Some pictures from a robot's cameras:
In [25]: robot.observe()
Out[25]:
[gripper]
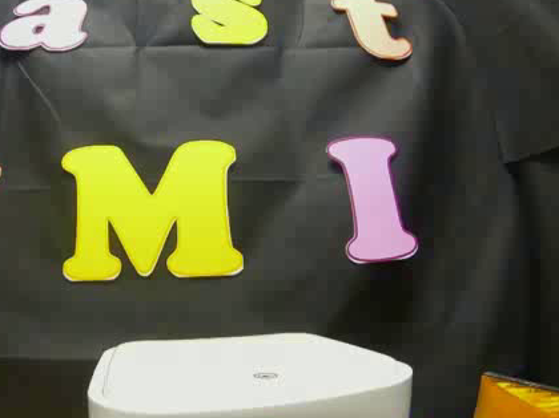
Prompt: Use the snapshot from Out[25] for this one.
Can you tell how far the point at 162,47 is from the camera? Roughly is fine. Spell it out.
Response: eighty-six centimetres

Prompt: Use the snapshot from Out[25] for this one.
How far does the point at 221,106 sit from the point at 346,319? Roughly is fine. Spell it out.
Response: fifty-five centimetres

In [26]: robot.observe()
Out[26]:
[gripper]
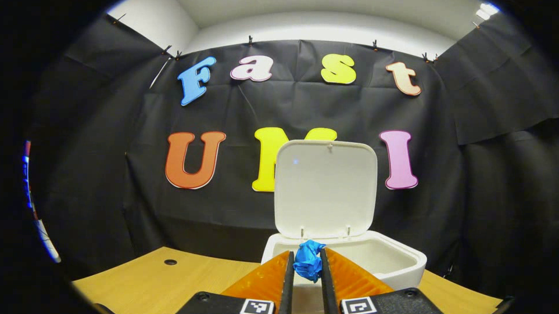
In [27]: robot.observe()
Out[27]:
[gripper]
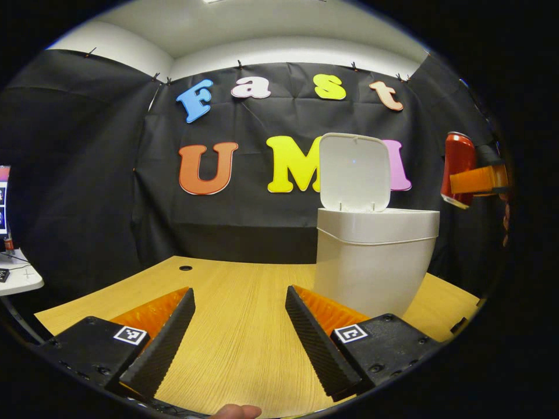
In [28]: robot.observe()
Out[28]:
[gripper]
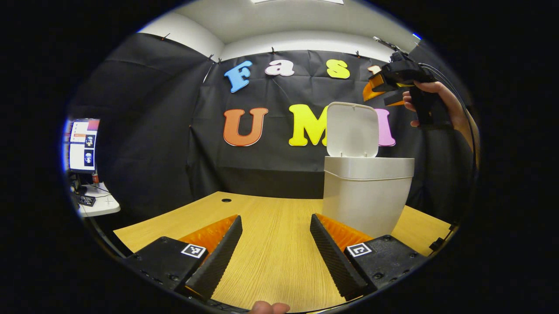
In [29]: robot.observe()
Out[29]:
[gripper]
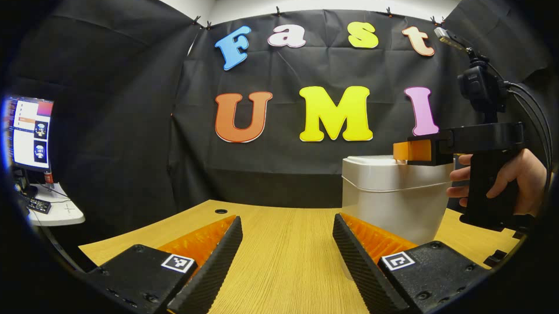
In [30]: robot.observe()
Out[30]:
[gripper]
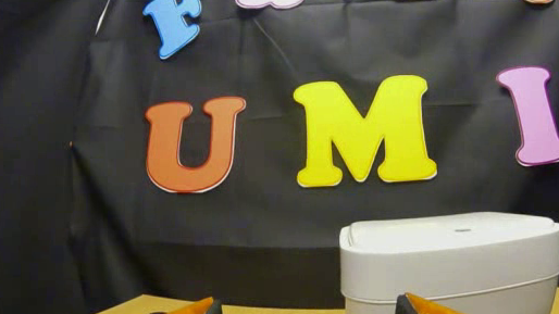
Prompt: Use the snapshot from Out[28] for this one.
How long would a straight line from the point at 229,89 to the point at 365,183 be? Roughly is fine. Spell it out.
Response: one hundred six centimetres

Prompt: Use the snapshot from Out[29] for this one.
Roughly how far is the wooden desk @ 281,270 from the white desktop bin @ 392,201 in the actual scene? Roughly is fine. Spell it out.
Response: twenty-eight centimetres

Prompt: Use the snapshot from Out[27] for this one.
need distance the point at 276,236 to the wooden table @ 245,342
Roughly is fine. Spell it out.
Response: fifty-four centimetres

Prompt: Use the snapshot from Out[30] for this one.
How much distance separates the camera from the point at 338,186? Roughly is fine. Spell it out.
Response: eighty-one centimetres

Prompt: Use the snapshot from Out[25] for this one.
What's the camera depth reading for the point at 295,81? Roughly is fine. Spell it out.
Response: ninety-two centimetres

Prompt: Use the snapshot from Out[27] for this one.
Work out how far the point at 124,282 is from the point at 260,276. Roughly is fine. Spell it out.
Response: forty-six centimetres

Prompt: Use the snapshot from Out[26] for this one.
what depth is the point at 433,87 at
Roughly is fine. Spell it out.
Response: sixty-nine centimetres

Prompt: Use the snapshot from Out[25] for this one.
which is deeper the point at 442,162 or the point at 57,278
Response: the point at 442,162

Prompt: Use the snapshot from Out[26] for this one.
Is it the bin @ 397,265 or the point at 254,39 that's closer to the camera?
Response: the bin @ 397,265

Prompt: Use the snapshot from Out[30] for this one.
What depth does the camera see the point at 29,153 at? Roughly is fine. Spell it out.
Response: eighty-one centimetres

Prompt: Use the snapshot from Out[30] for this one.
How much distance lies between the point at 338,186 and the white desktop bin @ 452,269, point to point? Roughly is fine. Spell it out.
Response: sixty centimetres

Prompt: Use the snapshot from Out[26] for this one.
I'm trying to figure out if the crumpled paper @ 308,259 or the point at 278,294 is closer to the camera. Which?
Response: the point at 278,294

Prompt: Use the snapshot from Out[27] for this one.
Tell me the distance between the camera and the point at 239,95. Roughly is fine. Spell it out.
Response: eighty-two centimetres

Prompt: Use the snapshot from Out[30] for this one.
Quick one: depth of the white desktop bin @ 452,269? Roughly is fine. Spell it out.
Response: twenty-one centimetres

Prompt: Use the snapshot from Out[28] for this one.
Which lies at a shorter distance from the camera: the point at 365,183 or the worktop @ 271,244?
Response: the point at 365,183

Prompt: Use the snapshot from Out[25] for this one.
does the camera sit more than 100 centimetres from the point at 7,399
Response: no

